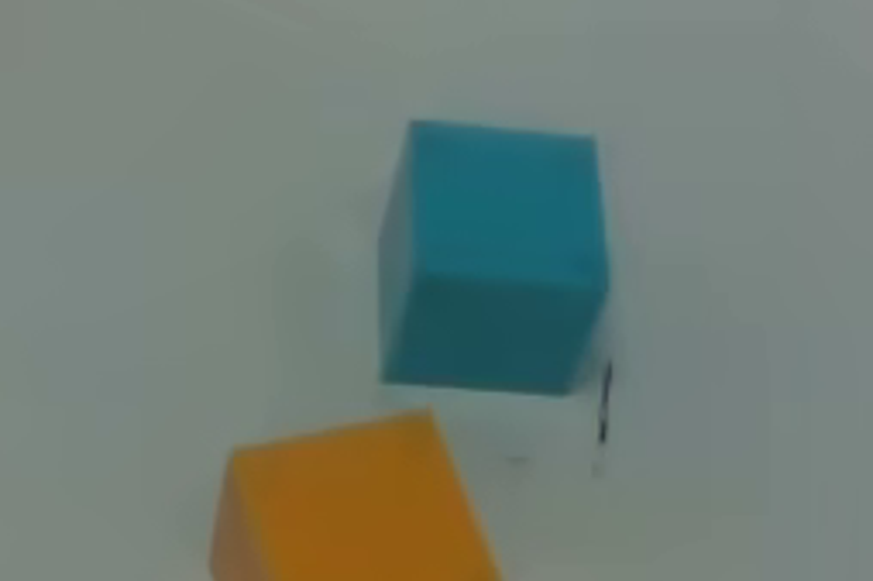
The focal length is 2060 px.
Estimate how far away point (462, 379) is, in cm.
44.0
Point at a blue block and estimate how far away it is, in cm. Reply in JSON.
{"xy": [496, 245], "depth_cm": 41.6}
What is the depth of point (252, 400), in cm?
43.4
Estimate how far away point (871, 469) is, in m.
0.445
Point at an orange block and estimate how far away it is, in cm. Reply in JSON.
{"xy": [352, 565], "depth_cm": 36.8}
